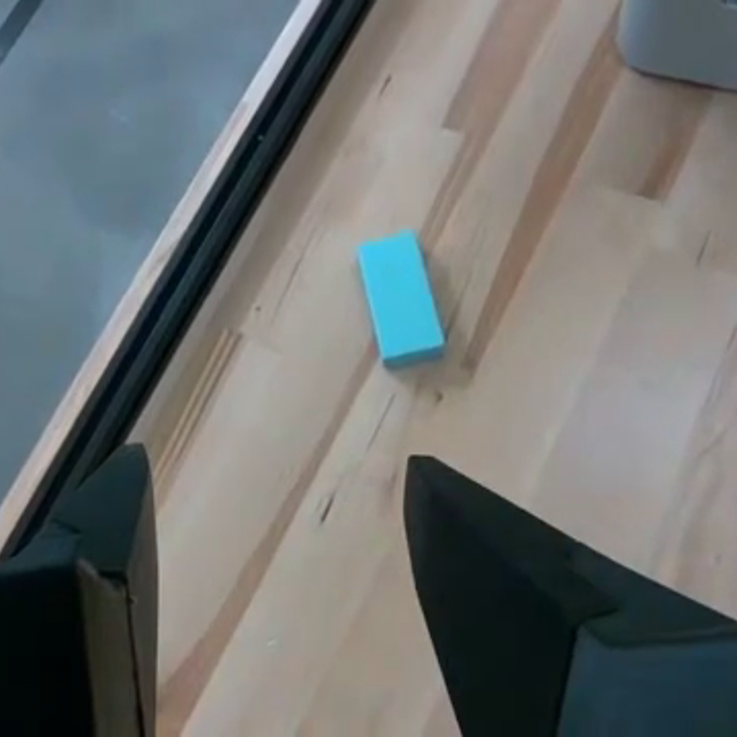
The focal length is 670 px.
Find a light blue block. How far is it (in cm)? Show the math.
Position in the image: (400, 299)
Edge pixels: (383, 235), (416, 360)
Apparent span = √((416 − 383)² + (360 − 235)²) = 129 px
Real span ≈ 6.3 cm
Distance from the camera = focal length × real span ÷ apparent span = 670 × 6.3 ÷ 129 = 32.7 cm
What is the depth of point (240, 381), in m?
0.328
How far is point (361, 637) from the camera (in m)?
0.279
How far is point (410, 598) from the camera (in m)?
0.279
